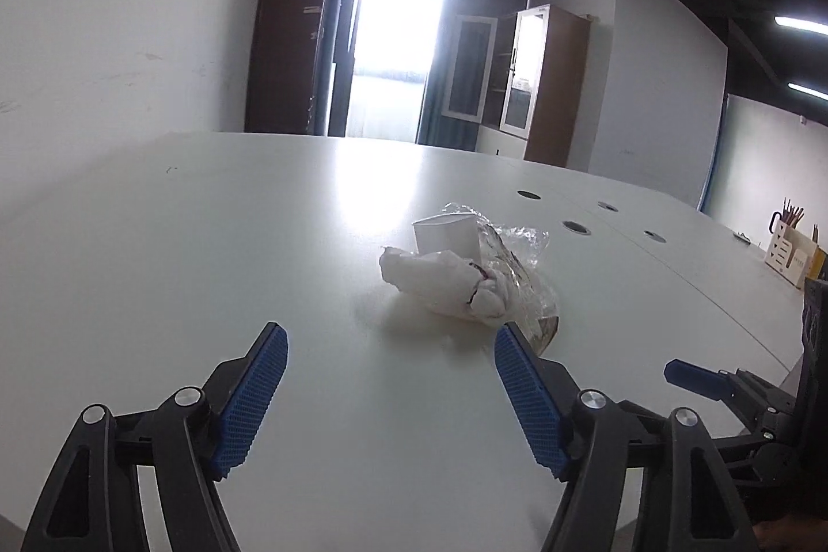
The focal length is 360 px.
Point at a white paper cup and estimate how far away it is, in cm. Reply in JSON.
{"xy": [445, 233], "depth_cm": 33.8}
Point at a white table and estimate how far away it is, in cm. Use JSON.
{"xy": [155, 262], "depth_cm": 32.9}
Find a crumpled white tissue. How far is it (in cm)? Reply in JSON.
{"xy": [437, 277], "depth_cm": 30.3}
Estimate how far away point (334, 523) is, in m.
0.14
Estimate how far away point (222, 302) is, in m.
0.29
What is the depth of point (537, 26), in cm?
216.3
